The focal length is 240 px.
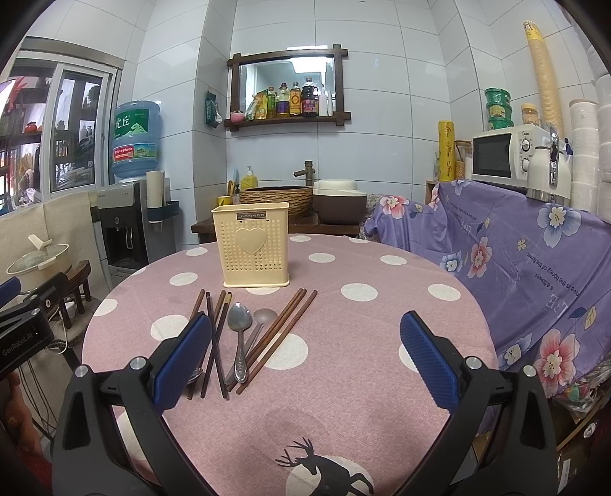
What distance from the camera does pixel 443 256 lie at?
939 millimetres

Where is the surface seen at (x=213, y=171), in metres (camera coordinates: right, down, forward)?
(-0.533, -0.438, 1.245)

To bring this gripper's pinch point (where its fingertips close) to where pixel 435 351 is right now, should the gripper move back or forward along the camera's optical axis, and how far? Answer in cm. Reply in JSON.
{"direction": "back", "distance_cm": 5.8}

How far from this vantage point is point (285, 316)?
351mm

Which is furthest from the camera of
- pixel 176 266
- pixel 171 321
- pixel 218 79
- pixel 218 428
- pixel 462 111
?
pixel 218 79

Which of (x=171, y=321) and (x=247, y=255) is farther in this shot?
(x=247, y=255)

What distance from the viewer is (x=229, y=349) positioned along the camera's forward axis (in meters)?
0.278

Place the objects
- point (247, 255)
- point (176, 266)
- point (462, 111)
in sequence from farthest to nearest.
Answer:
point (462, 111) > point (176, 266) > point (247, 255)

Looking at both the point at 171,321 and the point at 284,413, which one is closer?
the point at 284,413

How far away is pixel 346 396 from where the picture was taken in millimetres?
206

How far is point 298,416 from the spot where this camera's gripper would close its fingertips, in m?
0.139

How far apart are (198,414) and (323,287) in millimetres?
327

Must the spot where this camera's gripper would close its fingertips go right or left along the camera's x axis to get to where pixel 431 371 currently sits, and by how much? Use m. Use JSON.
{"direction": "right", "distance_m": 0.048}

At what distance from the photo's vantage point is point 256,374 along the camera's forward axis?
0.780ft

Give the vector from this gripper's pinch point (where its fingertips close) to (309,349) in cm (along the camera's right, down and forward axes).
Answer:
(0.5, 9.6, 15.4)

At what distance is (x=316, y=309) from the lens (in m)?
0.376

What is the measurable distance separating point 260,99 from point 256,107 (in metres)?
0.056

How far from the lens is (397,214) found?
0.920 meters

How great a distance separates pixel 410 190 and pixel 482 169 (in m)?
0.558

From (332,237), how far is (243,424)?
0.678 meters

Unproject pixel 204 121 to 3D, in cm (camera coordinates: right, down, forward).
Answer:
(-54.7, -67.8, 106.0)

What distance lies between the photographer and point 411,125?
1.219m

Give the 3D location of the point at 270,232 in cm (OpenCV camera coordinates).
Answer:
(-6.4, -2.6, 42.7)

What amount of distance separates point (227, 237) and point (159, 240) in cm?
82.8

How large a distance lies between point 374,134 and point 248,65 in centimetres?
96.2

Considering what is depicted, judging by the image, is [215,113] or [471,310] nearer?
[471,310]

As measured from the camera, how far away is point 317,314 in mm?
363
